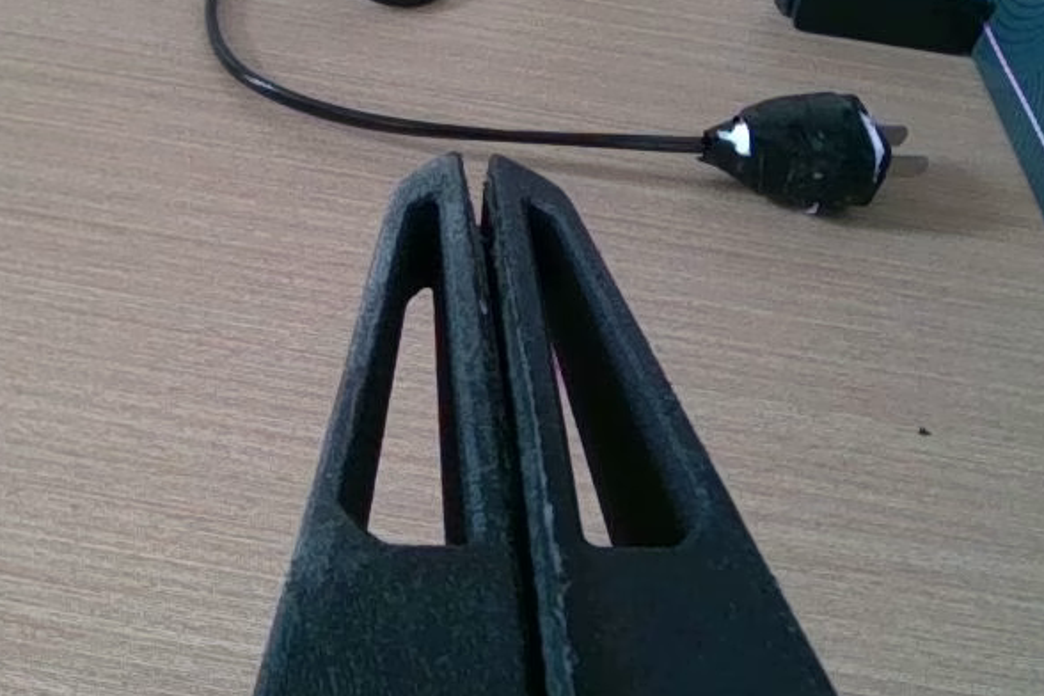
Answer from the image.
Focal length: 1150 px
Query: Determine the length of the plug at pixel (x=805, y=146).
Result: 0.052 meters
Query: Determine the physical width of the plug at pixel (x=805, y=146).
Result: 0.032 meters
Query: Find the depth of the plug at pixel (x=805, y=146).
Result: 0.308 meters
